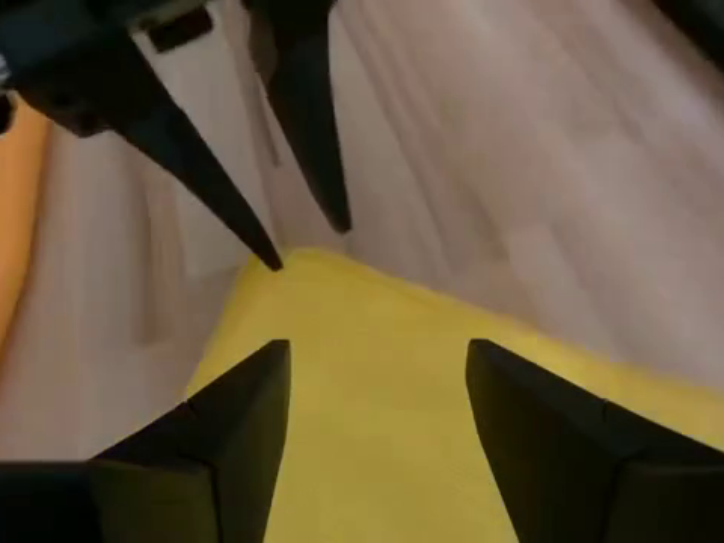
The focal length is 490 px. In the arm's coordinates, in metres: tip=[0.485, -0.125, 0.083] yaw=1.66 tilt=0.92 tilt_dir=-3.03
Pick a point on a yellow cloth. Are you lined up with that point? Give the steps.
Yellow cloth: pixel (385, 475)
Spot straight below the gripper: (379, 441)
Error right in the image ~ 0.002 m
Error up in the image ~ -0.011 m
Image right, in the arm's axes = (cos(yaw), sin(yaw)) = (cos(1.66), sin(1.66)) = (-0.089, 0.996)
Image up, in the arm's axes = (-sin(yaw), cos(yaw)) = (-0.996, -0.089)
Move = error right * image right + error up * image up = 0.002 * (-0.089, 0.996) + (-0.011) * (-0.996, -0.089) = (0.011, 0.003) m
Goal = tip + move = (0.485, -0.125) + (0.011, 0.003) = (0.496, -0.122) m
Length of the move = sqrt(0.011**2 + 0.003**2) = 0.011 m
Lined up (within 0.02 m)? 0.011 < 0.02, so yes
